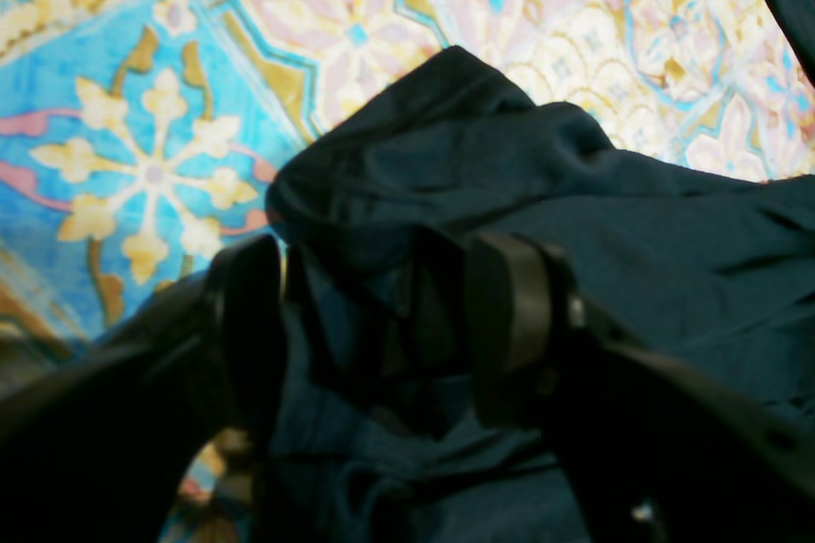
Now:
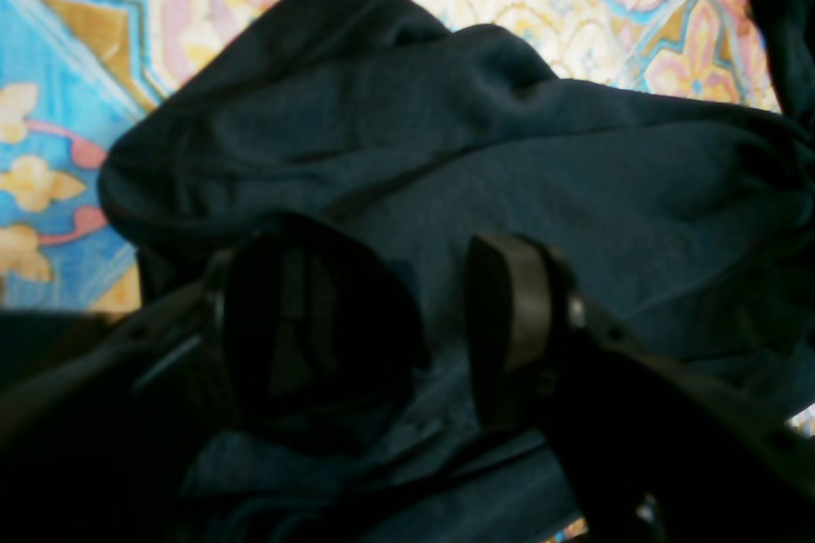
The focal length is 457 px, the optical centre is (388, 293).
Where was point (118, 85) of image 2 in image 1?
[292, 123]
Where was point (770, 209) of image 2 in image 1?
[794, 277]
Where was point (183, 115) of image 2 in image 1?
[340, 148]
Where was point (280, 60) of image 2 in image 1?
[407, 115]
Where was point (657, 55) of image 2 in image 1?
[696, 138]
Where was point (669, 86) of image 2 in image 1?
[706, 164]
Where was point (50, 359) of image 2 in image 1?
hidden
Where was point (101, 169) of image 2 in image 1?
[272, 182]
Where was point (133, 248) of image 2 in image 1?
[285, 244]
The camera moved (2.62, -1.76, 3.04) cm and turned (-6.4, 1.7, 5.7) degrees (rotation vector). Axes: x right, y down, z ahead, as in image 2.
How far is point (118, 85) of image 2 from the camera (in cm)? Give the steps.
Match in image 1: (292, 123)
Lens distortion: small
Corrected for the turn = (292, 123) rotated by (6.4, -1.7, -5.7) degrees = (253, 73)
Parallax in x = 253 - 118 = 135 px
Pixels from centre = 253 - 388 = -135 px
Depth = (focal length * move right - pixels from centre * move ahead) / parallax = (457 * 2.62 - (-135) * 3.04) / 135 = (1197.34 - (-410.4)) / 135 = 1607.74 / 135 = 11.9 cm
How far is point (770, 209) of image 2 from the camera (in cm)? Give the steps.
Match in image 1: (794, 277)
Lens distortion: small
Corrected for the turn = (794, 277) rotated by (6.4, -1.7, -5.7) degrees = (770, 187)
Parallax in y = 187 - 209 = -22 px
Pixels from centre = 187 - 293 = -106 px
Depth = (focal length * move down - pixels from centre * move ahead) / parallax = (457 * (-1.76) - (-106) * 3.04) / (-22) = (-804.32 - (-322.24)) / (-22) = -482.08 / (-22) = 21.9 cm
